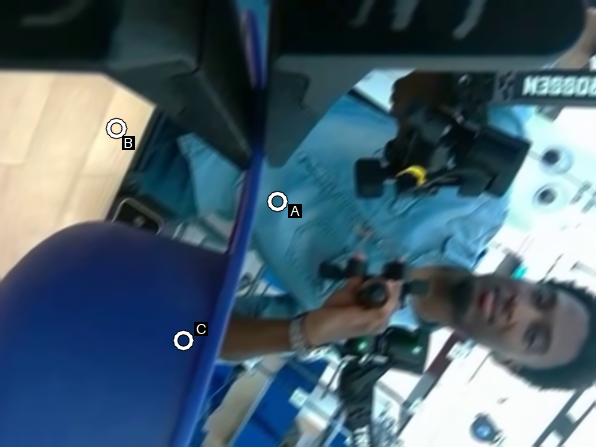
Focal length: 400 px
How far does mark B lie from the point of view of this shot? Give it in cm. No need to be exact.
31

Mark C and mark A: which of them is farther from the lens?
mark A

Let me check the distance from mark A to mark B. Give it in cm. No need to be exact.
29

